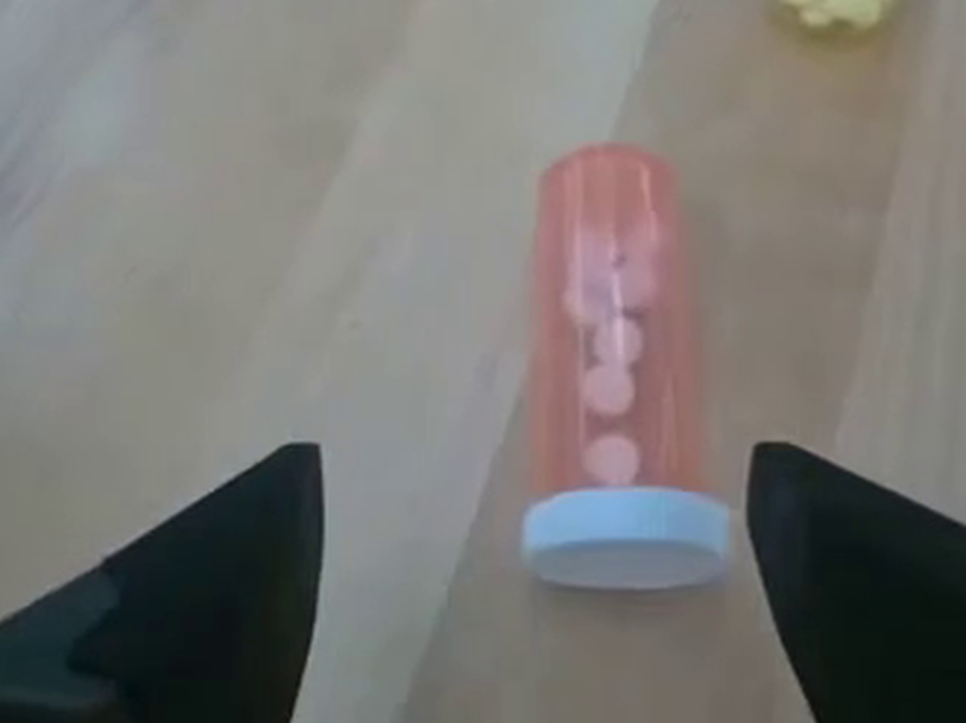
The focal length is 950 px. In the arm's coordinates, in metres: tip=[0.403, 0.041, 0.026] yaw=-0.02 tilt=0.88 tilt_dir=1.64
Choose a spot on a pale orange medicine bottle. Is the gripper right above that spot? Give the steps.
Pale orange medicine bottle: at (627, 519)
Spot straight below the gripper: (547, 532)
Offset right in the image ≈ 0.010 m
Offset up in the image ≈ 0.001 m
Image right, in the arm's axes = (cos(yaw), sin(yaw)) = (cos(-0.02), sin(-0.02)) = (1.000, -0.020)
Image up, in the arm's axes = (-sin(yaw), cos(yaw)) = (0.020, 1.000)
Move = offset right × image right + offset up × image up = 0.010 × (1.000, -0.020) + 0.001 × (0.020, 1.000) = (0.010, 0.001) m
New position = tip + move = (0.403, 0.041) + (0.010, 0.001) = (0.413, 0.042) m
Distance to move = √(0.010² + 0.001²) = 0.010 m
Lined up (within 0.02 m)? 0.010 < 0.02, so yes
